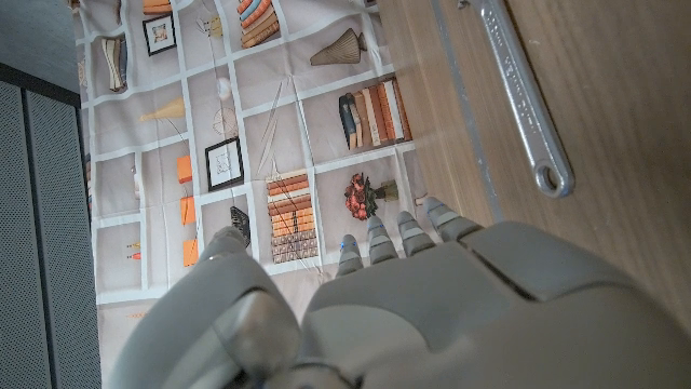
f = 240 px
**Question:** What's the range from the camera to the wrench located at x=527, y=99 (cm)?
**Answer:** approximately 15.0 cm

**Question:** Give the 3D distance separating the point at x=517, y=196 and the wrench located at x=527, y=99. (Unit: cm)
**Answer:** approximately 7.5 cm

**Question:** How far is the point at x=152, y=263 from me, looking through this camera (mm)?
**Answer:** approximately 593 mm

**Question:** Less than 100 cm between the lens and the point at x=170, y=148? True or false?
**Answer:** true

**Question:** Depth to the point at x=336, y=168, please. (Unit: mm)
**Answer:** approximately 539 mm

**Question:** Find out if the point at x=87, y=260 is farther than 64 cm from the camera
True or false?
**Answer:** true

